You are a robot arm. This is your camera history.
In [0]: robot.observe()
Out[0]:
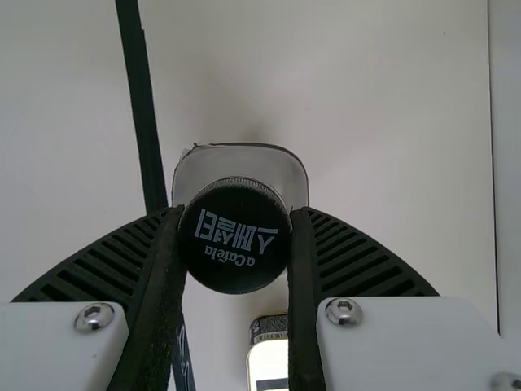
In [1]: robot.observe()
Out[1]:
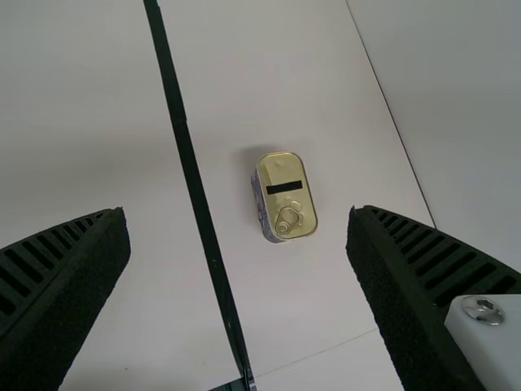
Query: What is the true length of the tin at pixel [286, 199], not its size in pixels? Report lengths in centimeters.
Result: 10.1 centimeters
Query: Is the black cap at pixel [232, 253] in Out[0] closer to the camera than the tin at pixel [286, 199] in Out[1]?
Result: yes
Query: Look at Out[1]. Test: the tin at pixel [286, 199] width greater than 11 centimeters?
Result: no
